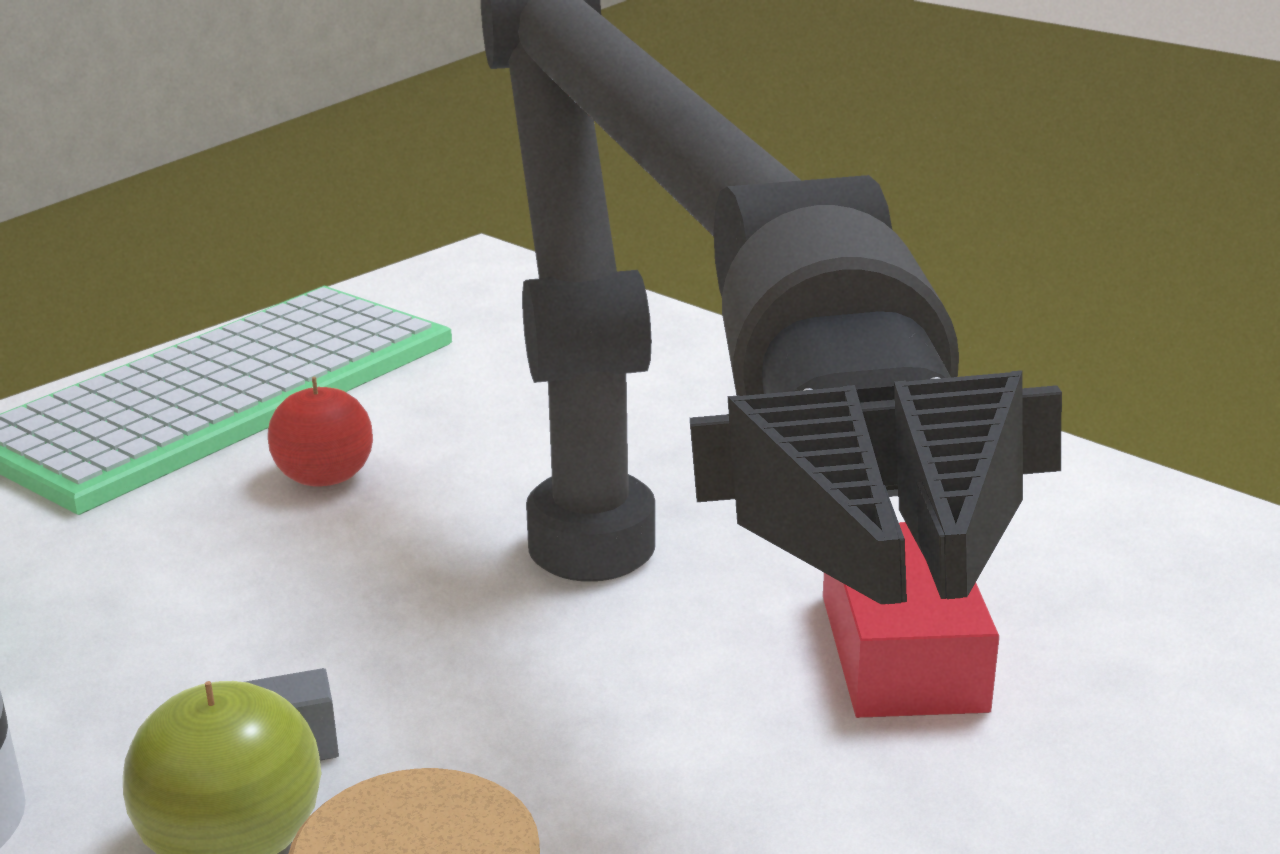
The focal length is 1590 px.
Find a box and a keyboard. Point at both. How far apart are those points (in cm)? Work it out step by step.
Box: at (914, 646), depth ≈ 71.3 cm
Keyboard: at (201, 395), depth ≈ 100.8 cm
Difference across the image ≈ 41.7 cm
Depth difference = 100.8 - 71.3 = 29.5 cm
Total distance = √(difference across the image² + depth difference²) = √(41.7² + 29.5²) = 51.1 cm
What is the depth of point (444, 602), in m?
0.820
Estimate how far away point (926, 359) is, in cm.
43.8
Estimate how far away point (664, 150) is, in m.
0.678
